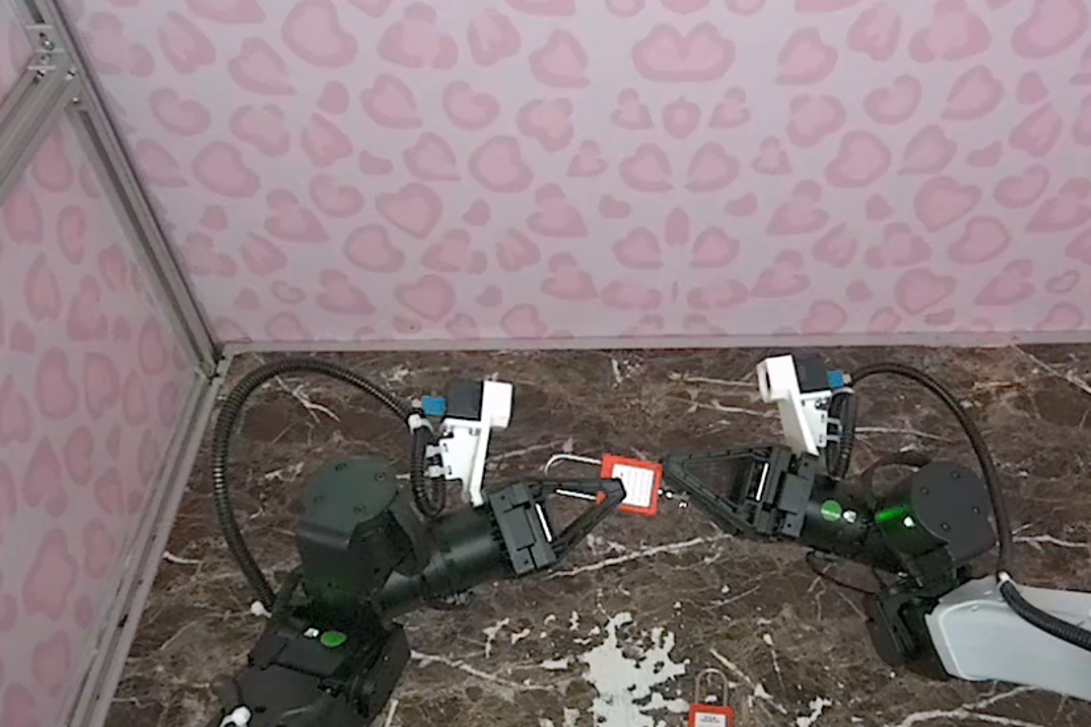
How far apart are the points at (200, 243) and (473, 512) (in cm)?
66.8
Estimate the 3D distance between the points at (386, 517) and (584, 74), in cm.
58.5
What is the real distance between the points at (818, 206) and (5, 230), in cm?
81.5
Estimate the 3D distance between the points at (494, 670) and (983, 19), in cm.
79.1
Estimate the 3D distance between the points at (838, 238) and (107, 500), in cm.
86.4
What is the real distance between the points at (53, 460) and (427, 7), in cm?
57.6
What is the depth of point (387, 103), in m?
1.017
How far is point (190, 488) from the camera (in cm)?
110.1
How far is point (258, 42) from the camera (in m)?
0.964
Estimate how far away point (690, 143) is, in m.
1.059
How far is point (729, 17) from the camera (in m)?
0.954
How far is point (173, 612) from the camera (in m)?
1.001
